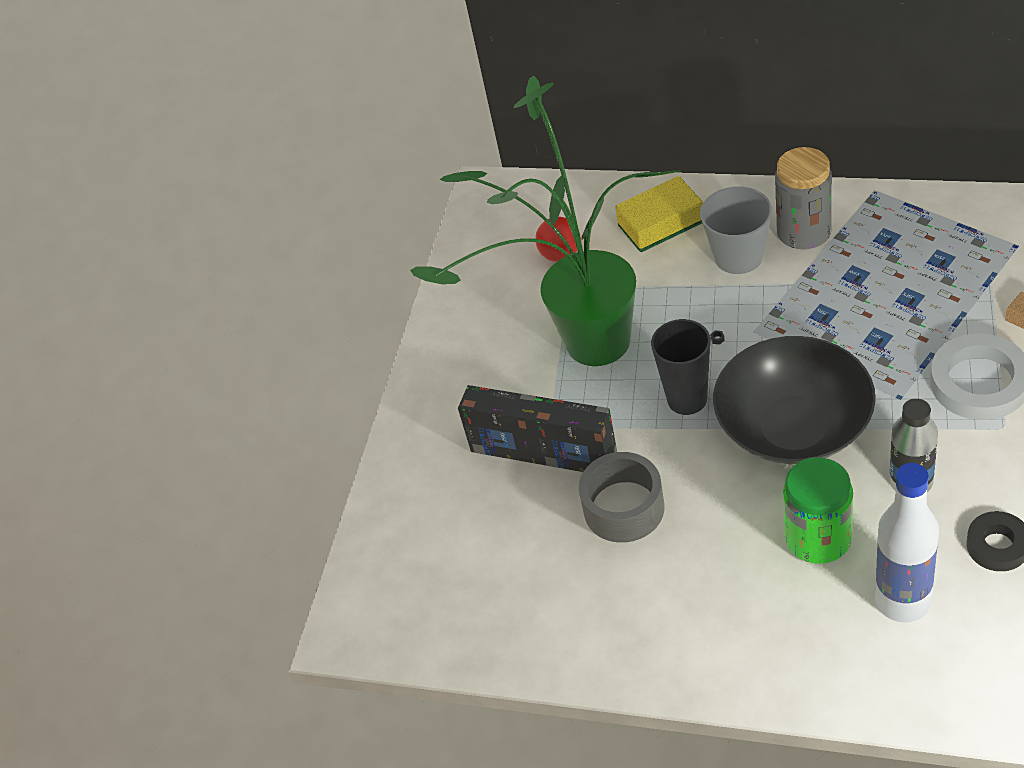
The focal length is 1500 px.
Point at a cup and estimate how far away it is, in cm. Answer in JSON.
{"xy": [737, 219], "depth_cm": 198.9}
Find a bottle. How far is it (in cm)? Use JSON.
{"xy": [907, 549], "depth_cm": 150.9}
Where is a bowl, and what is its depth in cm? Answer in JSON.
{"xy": [794, 399], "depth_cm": 182.4}
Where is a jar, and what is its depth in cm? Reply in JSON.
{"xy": [803, 198], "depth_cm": 190.4}
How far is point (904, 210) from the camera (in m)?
1.998
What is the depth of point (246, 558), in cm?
290.5
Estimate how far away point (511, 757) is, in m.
2.551
